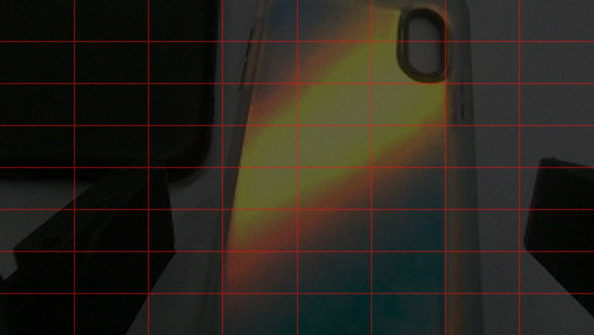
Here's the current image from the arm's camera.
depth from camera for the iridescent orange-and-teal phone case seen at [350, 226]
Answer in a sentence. The iridescent orange-and-teal phone case seen at [350, 226] has a depth from the camera of 119mm.
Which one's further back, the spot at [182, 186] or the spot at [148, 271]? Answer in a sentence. As for the spot at [182, 186] and the spot at [148, 271], the farther away is the spot at [182, 186].
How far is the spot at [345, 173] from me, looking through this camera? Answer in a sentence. The z-distance from the camera to the spot at [345, 173] is 125mm.
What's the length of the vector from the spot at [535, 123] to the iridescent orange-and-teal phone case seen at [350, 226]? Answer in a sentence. The Euclidean distance from the spot at [535, 123] to the iridescent orange-and-teal phone case seen at [350, 226] measures 81mm.
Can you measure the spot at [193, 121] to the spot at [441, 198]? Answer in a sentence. A string stretched from the spot at [193, 121] to the spot at [441, 198] would measure 80mm.
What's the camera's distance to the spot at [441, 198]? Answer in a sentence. The distance from the camera to the spot at [441, 198] is 127mm.
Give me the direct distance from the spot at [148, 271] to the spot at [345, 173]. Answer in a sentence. distance from the spot at [148, 271] to the spot at [345, 173] is roughly 66mm
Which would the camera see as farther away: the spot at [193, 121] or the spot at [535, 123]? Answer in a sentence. Of the pair the spot at [193, 121] and the spot at [535, 123], the one farther out is the spot at [535, 123].
